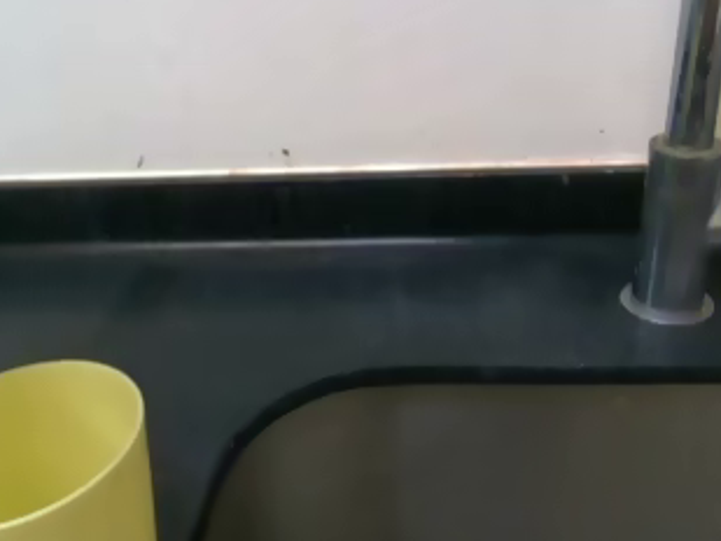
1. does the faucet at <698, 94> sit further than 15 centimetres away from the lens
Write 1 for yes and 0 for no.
1
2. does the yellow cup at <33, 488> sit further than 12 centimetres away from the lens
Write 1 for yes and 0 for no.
1
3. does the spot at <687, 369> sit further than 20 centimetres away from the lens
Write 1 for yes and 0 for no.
1
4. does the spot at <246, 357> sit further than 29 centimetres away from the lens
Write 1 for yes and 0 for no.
1
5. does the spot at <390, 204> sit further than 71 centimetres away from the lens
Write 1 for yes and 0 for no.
0
